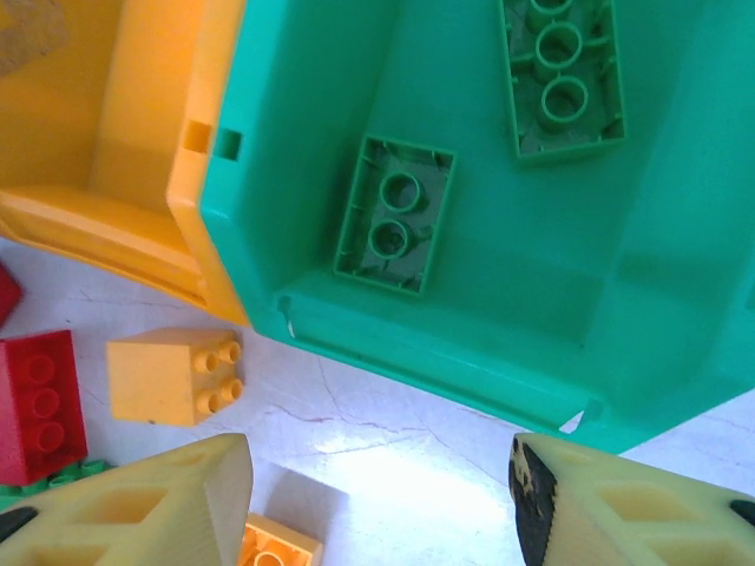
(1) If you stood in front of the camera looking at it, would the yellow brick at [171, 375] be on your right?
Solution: Yes
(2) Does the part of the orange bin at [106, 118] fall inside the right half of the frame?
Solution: No
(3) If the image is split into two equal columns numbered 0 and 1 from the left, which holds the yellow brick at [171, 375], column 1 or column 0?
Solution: Column 0
